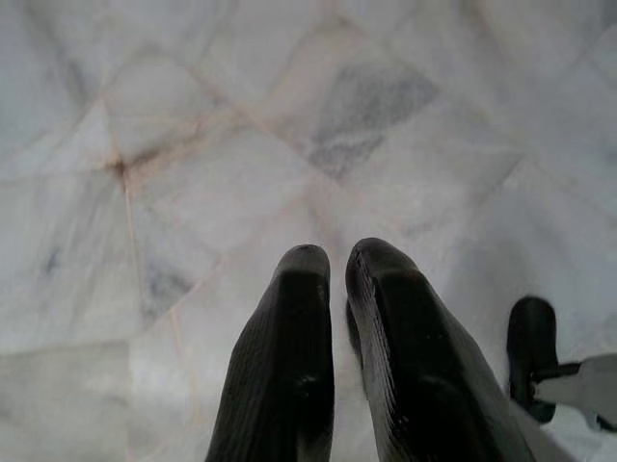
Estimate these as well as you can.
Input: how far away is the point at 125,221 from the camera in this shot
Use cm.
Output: About 71.9 cm.
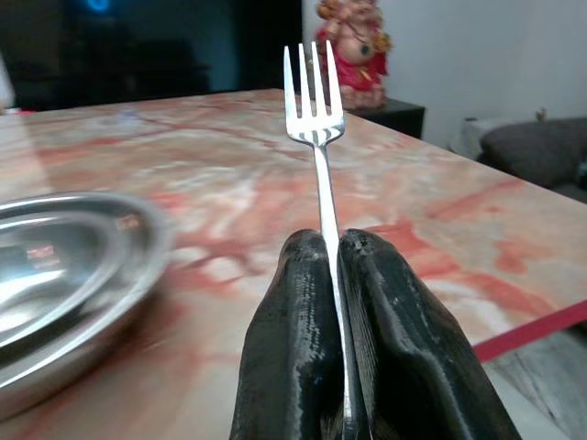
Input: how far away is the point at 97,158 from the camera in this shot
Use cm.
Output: About 50.5 cm.
